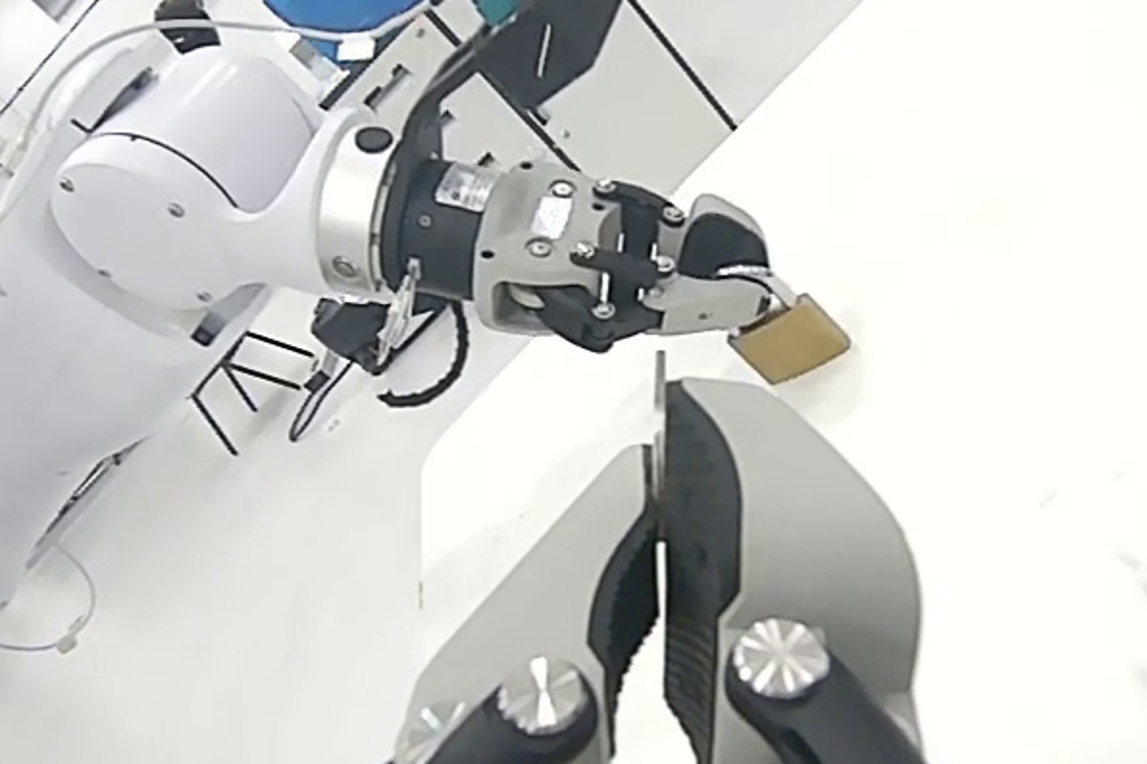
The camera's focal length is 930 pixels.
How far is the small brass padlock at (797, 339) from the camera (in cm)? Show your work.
Actual size ≈ 4.2 cm
Edge pixels: (751, 367), (832, 320)
Size in pixels = √((832 - 751)² + (367 - 320)²) = 94 px
Distance = focal length · actual size / size in pixels = 930 · 4.2 / 94 = 41.6 cm
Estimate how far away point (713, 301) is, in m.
0.38
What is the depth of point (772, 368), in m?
0.42
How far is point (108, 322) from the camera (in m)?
0.39
